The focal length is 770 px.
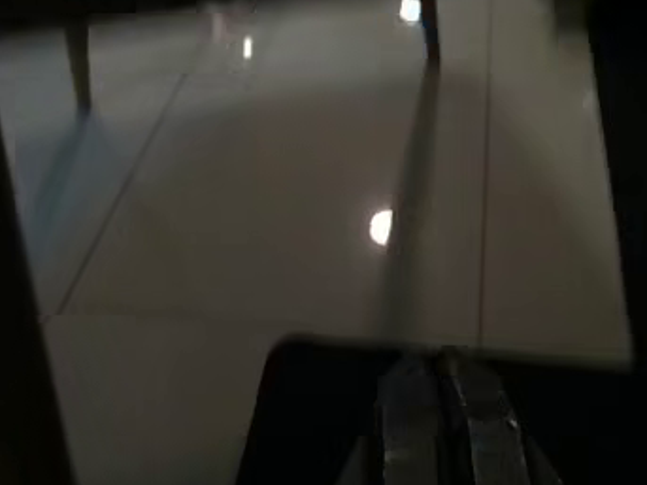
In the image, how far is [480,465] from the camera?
7.9 cm

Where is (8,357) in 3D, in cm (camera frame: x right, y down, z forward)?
(-13.5, 5.0, 34.1)

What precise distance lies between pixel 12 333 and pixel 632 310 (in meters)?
0.851

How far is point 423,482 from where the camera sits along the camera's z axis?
7.8cm

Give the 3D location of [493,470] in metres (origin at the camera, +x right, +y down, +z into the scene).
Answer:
(0.018, 0.024, 0.078)

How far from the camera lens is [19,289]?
33.4cm

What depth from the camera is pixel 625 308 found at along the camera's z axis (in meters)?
1.027

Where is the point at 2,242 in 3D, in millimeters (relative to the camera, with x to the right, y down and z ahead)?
(-128, 1, 319)

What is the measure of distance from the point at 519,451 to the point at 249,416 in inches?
33.90

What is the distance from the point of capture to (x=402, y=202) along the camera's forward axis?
4.125 ft

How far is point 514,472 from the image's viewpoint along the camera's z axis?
0.255ft

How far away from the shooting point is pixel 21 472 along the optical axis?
0.372 meters

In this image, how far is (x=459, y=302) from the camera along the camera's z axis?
3.530 ft

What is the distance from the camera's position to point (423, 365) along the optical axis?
103mm
